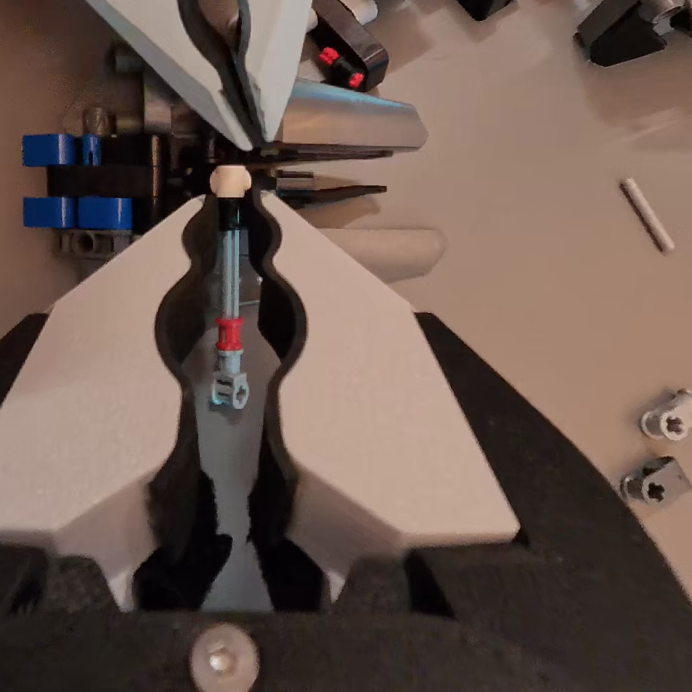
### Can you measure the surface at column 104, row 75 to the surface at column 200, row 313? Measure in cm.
9.9 cm.

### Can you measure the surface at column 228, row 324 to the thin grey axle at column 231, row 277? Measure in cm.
1.3 cm.

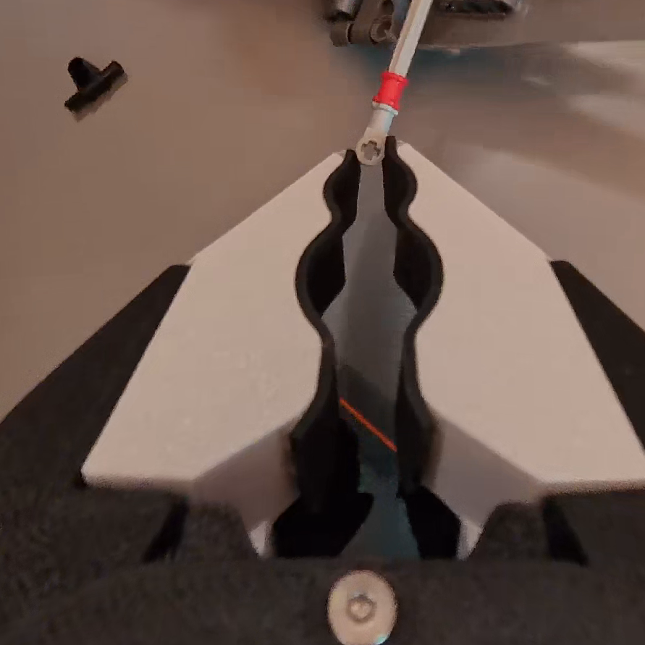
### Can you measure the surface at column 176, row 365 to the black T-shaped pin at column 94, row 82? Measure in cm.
15.9 cm.

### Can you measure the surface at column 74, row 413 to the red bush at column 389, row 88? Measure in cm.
10.2 cm.

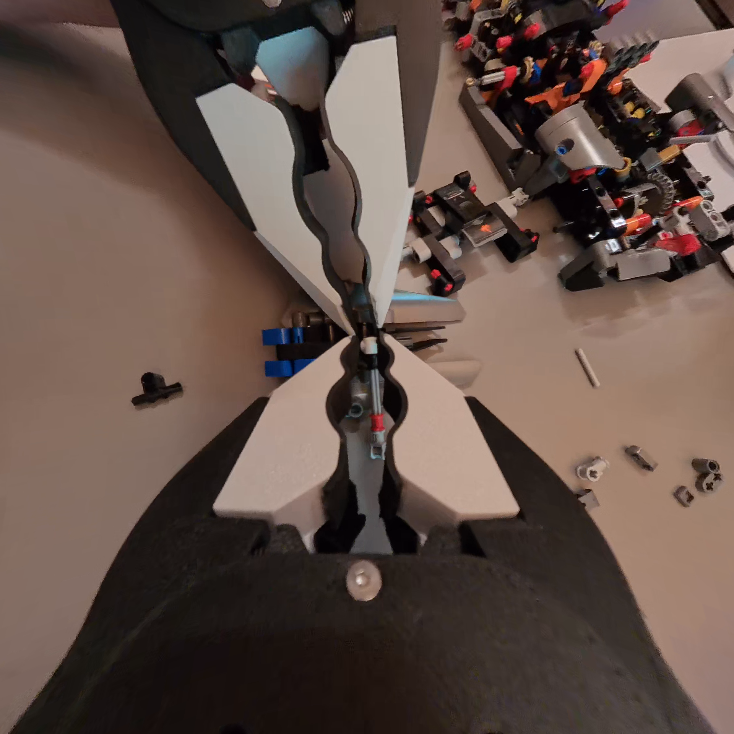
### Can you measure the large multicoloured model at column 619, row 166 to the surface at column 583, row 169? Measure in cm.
2.1 cm.

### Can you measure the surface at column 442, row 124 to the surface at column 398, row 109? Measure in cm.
15.9 cm.

